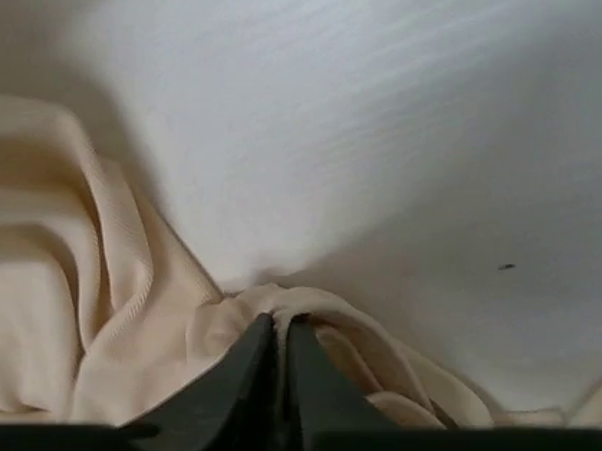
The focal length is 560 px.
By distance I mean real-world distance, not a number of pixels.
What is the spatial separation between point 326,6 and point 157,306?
114mm

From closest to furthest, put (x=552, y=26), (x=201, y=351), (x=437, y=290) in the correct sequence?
(x=552, y=26)
(x=437, y=290)
(x=201, y=351)

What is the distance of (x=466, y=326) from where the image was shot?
16.9 cm

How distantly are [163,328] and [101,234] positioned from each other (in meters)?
0.040

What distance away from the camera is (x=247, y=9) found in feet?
0.435

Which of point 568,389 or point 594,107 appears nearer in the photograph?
point 594,107

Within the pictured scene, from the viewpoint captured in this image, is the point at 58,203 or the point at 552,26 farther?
the point at 58,203

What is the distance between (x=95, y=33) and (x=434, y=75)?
0.086 meters

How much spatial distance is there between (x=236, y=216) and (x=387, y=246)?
0.149 feet

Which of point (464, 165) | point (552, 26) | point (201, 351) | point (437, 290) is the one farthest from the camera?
point (201, 351)

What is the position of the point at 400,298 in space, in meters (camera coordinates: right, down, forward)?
(0.030, 0.022, 0.169)

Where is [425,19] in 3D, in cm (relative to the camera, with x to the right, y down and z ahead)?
(2.7, -4.4, 12.3)

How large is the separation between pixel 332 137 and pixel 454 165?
31 millimetres

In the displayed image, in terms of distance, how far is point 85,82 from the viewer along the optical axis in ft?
0.510

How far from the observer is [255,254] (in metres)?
0.175

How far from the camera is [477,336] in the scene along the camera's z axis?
170 millimetres

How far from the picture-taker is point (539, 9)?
0.381ft

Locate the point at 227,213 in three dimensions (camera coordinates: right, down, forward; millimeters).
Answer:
(-22, -3, 169)

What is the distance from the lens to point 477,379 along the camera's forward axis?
180 mm

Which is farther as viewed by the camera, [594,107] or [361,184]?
[361,184]

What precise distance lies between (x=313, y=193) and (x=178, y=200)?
4.3 centimetres

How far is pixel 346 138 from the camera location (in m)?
0.144

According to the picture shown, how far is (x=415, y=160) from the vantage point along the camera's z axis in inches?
5.61
